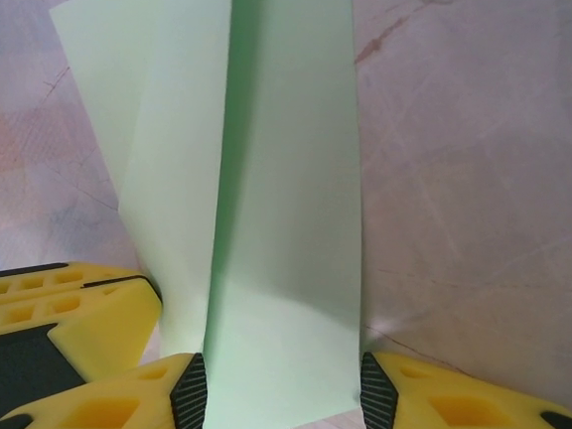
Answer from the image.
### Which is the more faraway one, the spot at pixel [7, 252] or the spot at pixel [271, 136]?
My answer is the spot at pixel [7, 252].

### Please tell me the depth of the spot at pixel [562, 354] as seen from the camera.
Approximately 6.5 cm.

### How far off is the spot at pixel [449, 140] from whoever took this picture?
That's 6.4 cm.

